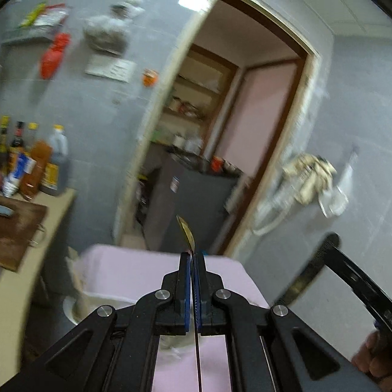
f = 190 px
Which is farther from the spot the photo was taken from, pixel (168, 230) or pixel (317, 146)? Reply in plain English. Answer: Pixel (168, 230), by depth.
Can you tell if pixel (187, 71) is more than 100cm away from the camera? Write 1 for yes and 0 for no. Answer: 1
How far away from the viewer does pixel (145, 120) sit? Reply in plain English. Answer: Close to 65.4cm.
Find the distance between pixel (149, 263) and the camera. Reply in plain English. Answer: 45.7cm.
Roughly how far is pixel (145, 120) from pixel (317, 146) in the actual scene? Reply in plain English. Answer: Roughly 89.1cm in a straight line.
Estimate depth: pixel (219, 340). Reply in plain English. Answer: Looks like 31.1cm.
